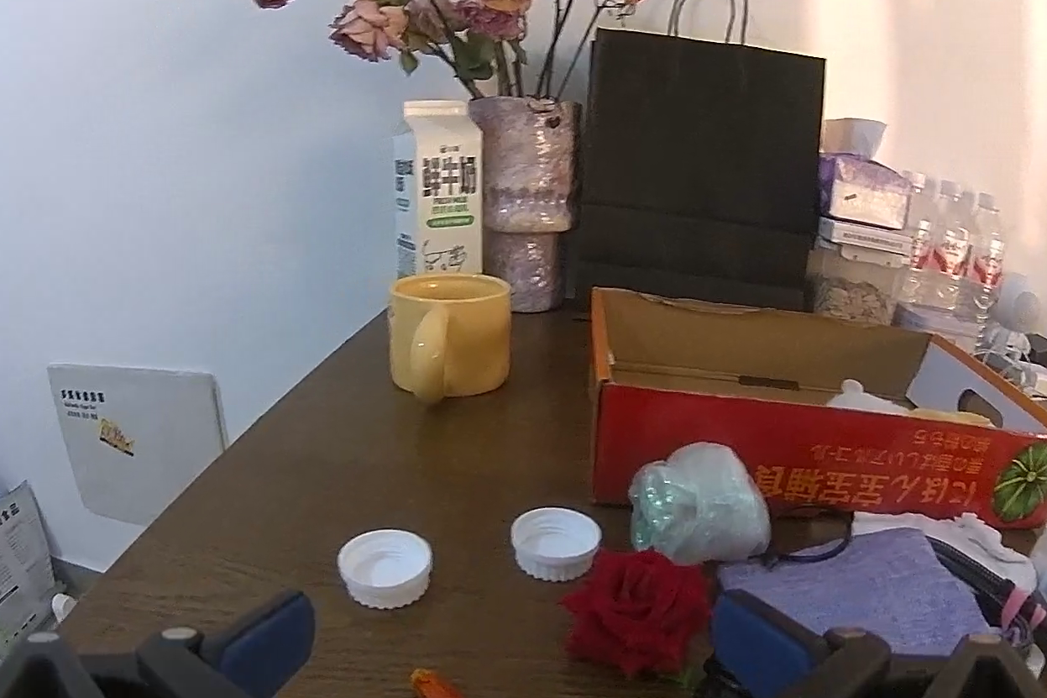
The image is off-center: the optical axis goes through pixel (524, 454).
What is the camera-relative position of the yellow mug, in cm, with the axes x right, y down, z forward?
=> (-4.7, -8.4, 43.2)
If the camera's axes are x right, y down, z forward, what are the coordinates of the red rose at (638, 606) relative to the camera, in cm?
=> (4.7, 6.3, 23.0)
